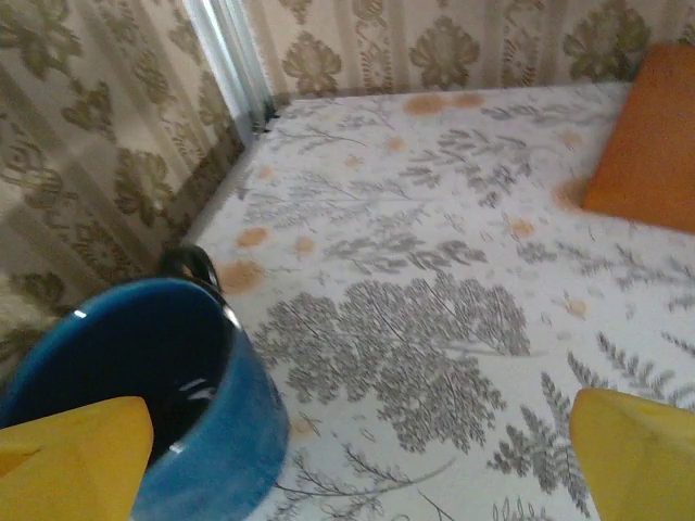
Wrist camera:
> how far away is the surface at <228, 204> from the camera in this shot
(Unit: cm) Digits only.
35.7
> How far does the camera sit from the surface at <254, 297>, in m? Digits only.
0.280
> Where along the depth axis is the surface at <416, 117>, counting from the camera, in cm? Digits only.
39.2
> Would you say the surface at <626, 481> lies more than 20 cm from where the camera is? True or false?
False.
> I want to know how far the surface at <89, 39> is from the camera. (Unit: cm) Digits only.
31.4
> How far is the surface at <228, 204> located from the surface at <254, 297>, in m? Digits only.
0.113
